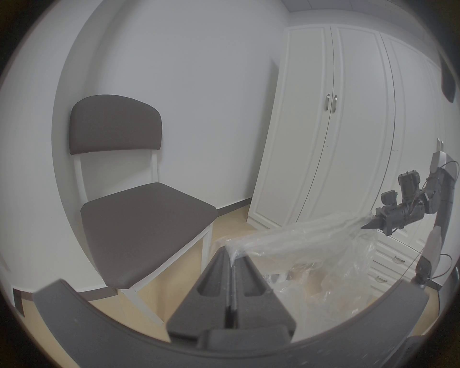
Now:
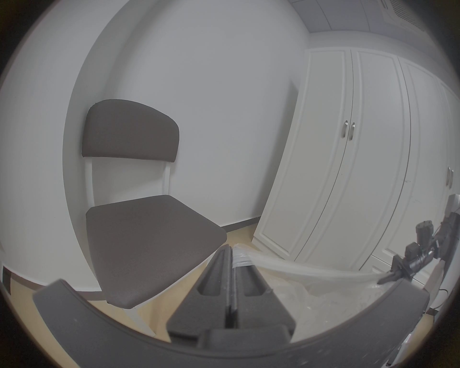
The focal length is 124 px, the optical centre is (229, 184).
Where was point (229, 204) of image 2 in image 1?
[220, 186]
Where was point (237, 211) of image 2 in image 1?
[229, 193]
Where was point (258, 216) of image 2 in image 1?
[250, 197]
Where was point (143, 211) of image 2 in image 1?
[135, 199]
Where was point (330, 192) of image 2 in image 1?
[317, 164]
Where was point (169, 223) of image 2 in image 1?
[161, 206]
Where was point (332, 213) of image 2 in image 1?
[321, 185]
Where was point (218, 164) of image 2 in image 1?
[204, 147]
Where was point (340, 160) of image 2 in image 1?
[324, 133]
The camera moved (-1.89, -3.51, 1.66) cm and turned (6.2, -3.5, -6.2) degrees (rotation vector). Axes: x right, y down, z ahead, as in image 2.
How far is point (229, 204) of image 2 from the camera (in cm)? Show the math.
Same point in image 1: (220, 186)
Lens distortion: small
With the camera's turn undone = (220, 186) rotated by (-6.2, 3.5, 6.2) degrees = (227, 199)
Disparity in y = 199 - 204 = -5 px, too small to triangulate
Estimated depth ≈ 100.1 cm
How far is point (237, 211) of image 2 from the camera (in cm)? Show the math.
Same point in image 1: (229, 193)
Lens distortion: small
With the camera's turn undone = (229, 193) rotated by (-6.2, 3.5, 6.2) degrees = (235, 207)
Disparity in y = 207 - 211 = -4 px, too small to triangulate
Estimated depth ≈ 110.4 cm
